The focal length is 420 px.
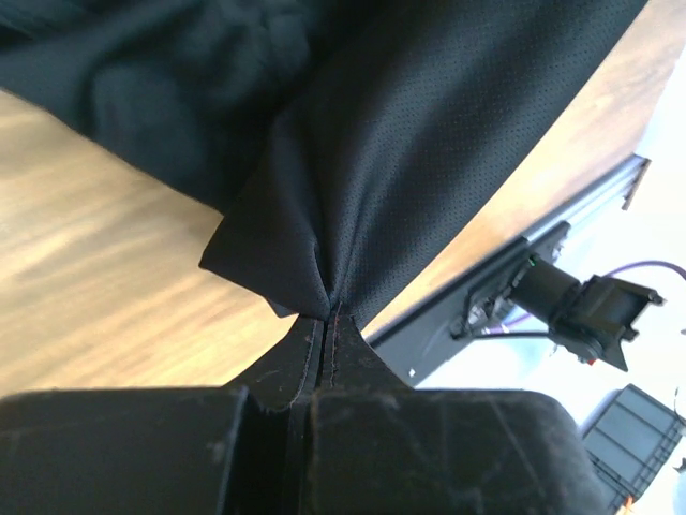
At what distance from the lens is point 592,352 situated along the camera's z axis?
0.41 metres

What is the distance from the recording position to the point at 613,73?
40.0 cm

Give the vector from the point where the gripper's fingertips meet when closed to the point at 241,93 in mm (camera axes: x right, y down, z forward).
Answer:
(-35, -83, 16)

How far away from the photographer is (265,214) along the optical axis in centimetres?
13.9

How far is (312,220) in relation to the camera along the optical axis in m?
0.13

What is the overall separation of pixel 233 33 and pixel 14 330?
0.468ft

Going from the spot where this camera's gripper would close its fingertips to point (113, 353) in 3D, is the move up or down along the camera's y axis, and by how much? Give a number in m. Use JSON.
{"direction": "down", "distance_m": 0.027}

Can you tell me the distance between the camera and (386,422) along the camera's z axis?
32mm

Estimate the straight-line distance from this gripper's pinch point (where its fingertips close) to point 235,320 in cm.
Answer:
11.0

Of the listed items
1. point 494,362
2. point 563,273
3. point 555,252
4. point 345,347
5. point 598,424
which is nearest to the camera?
point 345,347

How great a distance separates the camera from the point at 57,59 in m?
0.13

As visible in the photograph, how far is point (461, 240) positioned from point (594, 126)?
0.692ft

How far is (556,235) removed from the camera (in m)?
0.53

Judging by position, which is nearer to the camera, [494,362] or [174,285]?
[174,285]

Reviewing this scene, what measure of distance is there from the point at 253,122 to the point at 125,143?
0.05 meters

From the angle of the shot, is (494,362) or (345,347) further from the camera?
(494,362)

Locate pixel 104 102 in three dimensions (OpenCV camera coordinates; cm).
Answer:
(-8.1, -5.4, 14.0)

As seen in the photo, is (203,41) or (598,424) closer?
(203,41)

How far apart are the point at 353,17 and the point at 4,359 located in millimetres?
199

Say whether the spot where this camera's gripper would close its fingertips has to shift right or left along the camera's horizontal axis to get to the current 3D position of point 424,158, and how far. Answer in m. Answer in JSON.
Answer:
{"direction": "right", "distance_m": 0.032}

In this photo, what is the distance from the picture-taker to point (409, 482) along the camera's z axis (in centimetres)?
3.0

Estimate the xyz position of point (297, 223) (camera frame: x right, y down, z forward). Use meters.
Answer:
(-0.015, -0.012, 0.131)

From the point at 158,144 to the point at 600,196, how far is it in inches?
23.55

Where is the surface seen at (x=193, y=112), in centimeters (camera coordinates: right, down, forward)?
(-5.9, -5.8, 16.1)

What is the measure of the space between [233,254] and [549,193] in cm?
41.0

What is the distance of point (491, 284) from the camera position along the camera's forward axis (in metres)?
0.47

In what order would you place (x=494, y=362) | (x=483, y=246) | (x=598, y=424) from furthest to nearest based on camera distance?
1. (x=598, y=424)
2. (x=494, y=362)
3. (x=483, y=246)
